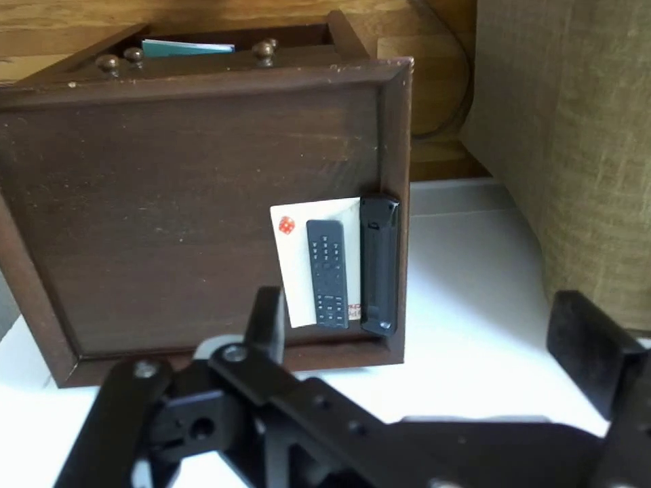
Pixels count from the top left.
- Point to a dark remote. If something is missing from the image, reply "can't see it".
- 327,270
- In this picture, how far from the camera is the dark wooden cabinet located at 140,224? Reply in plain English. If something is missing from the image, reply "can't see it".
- 61.9 cm.
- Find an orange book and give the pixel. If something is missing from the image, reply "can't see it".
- can't see it
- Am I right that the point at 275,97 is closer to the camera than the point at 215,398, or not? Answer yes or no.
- no
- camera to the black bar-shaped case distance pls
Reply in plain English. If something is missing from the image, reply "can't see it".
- Its depth is about 61.7 cm.
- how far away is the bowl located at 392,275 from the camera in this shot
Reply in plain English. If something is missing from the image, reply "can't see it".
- can't see it
